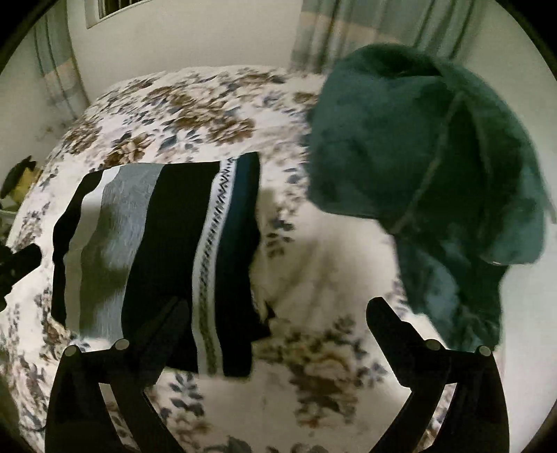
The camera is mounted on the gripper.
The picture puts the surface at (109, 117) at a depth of 0.368 m.
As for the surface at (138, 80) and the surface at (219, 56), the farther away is the surface at (219, 56).
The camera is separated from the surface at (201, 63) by 0.526 m.
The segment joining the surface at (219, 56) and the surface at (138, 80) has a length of 0.295 m.
